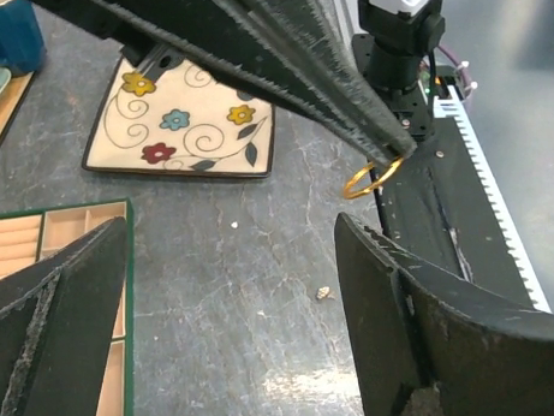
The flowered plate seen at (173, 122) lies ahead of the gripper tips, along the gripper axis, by 32.8 cm.
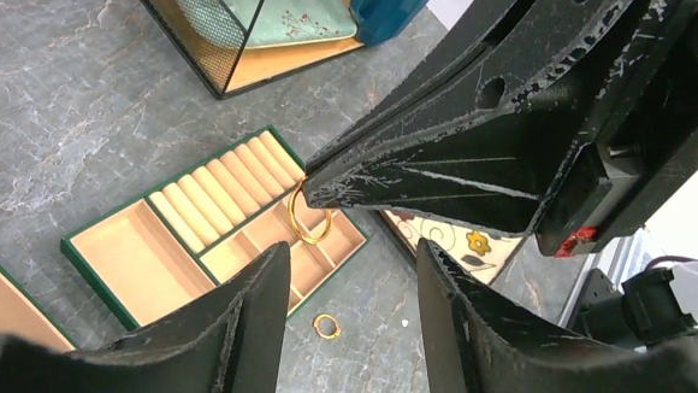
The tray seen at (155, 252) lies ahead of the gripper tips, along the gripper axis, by 12.4 cm.
